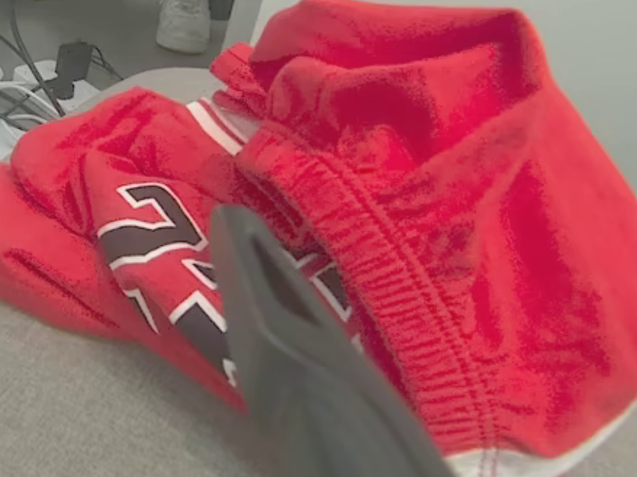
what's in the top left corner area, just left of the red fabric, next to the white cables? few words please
a black plug or adapter

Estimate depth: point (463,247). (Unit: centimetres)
Approx. 18.9 cm.

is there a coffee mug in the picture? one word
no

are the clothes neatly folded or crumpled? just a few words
crumpled in a loose pile

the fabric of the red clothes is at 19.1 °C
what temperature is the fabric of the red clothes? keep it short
19.1 °C

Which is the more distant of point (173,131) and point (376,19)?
Point (173,131).

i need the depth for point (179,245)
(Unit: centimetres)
Approx. 24.0 cm.

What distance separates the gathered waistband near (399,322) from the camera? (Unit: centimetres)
Approx. 19.2 cm.

